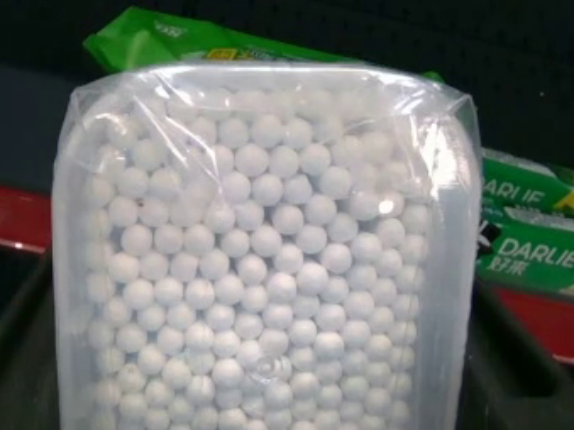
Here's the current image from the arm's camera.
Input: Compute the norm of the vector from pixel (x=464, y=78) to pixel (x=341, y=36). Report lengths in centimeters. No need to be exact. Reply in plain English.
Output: Around 14cm.
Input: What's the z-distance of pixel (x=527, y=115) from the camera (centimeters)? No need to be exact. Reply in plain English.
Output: Roughly 66cm from the viewpoint.
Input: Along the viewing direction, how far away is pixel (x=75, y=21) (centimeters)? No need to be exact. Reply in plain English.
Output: 58cm.
